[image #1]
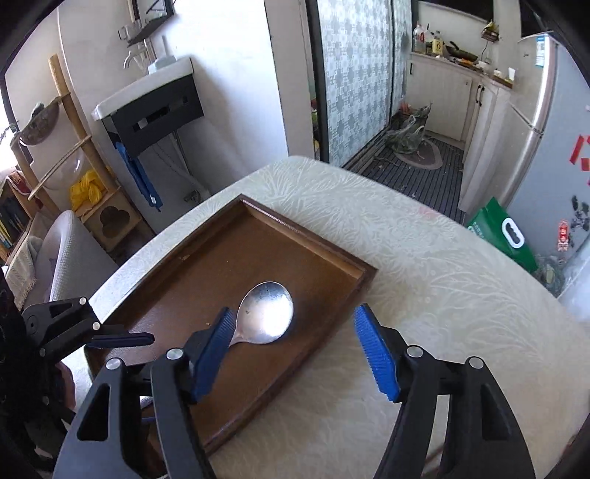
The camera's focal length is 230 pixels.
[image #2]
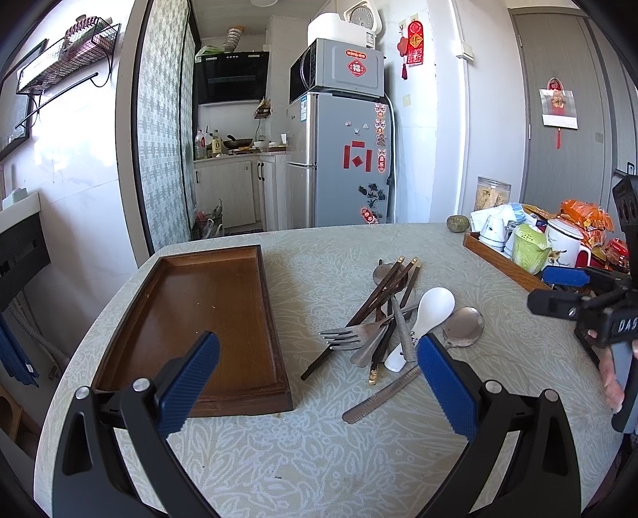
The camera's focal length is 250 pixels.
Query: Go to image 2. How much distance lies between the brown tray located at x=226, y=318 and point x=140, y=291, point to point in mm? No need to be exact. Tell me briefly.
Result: Estimated: 131 mm.
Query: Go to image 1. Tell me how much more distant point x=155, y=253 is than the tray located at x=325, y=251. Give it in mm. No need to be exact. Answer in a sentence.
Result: I'd say 54 mm.
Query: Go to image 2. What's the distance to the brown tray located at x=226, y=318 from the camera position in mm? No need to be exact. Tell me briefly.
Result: Around 250 mm.
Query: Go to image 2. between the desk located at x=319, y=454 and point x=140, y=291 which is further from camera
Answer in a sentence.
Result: Point x=140, y=291, it's more distant.
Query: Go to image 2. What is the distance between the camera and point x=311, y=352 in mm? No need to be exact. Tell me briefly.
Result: 221 mm.
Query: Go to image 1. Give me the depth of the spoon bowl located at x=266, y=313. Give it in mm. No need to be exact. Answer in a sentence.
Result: I'd say 168 mm.
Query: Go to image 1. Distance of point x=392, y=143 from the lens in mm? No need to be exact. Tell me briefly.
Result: 1338 mm, roughly.
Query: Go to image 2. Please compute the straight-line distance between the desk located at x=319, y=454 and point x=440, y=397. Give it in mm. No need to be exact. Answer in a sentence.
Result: I get 105 mm.
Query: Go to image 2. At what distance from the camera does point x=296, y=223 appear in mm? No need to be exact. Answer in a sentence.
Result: The camera is 1173 mm from point x=296, y=223.
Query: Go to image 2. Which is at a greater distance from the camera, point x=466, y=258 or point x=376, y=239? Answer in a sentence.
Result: It's point x=376, y=239.
